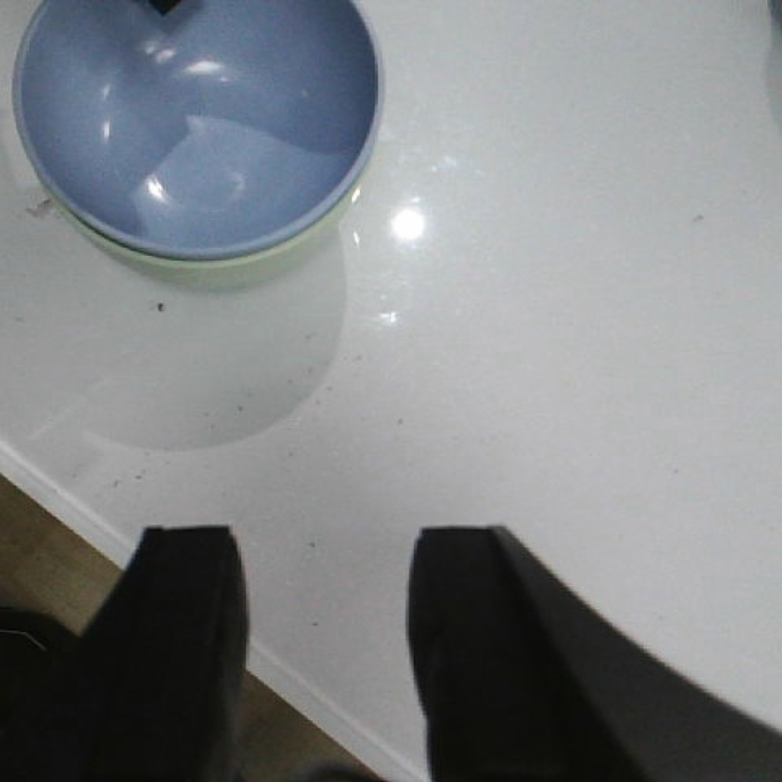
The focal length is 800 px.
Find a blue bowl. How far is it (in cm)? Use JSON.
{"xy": [199, 131], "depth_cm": 36.5}
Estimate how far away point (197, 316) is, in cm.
34.7
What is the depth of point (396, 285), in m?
0.354
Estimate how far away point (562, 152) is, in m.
0.382
